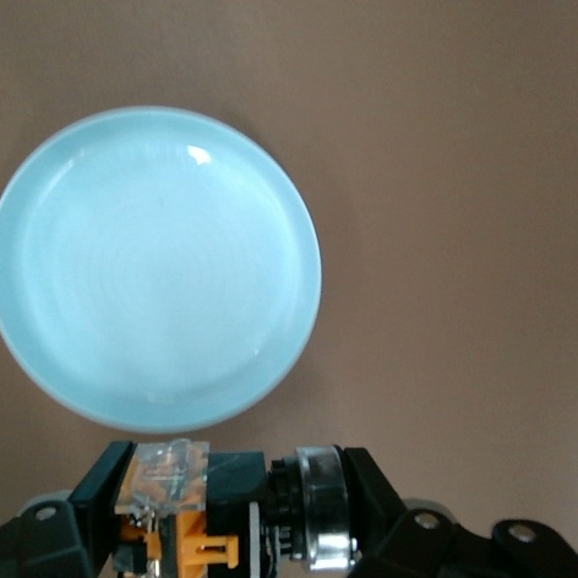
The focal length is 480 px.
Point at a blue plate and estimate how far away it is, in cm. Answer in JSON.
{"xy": [152, 262], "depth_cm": 28.0}
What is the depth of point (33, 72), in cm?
25.0
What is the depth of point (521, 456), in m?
0.354
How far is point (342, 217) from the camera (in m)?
0.291
